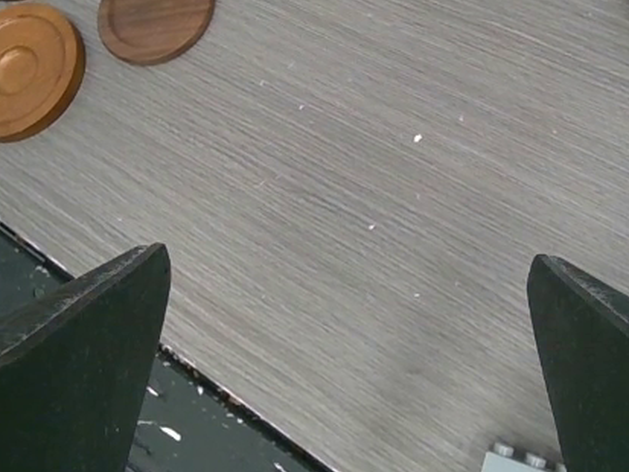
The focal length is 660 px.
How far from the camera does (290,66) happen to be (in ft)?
1.438

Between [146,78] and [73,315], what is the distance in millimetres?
389

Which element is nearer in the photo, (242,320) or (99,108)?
(242,320)

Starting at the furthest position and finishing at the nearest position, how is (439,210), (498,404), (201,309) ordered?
(201,309), (439,210), (498,404)

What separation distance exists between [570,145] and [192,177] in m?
0.239

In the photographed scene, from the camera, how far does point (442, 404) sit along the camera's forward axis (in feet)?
1.192

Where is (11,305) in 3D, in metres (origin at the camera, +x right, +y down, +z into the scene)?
(-0.199, 0.045, 0.449)

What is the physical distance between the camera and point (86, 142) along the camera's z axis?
466mm

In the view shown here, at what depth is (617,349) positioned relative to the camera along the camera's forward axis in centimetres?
9.8

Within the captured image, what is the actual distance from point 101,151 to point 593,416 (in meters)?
0.412

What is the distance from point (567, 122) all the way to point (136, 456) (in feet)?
1.059

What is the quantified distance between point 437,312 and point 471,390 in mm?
46

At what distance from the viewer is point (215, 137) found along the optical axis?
1.444ft

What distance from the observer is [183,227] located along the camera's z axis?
1.412ft

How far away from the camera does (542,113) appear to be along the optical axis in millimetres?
386

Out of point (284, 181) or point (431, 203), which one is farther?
point (284, 181)

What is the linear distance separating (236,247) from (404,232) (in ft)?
0.346

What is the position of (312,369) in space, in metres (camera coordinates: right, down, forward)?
(0.000, 0.076, 0.387)

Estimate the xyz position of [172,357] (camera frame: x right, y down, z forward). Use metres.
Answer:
(-0.086, 0.074, 0.416)

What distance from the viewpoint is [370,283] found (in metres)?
0.390

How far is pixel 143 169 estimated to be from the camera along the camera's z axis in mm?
448

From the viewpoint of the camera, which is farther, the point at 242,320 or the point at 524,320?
the point at 242,320

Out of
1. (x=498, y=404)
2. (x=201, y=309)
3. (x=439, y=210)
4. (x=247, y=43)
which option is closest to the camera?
(x=498, y=404)
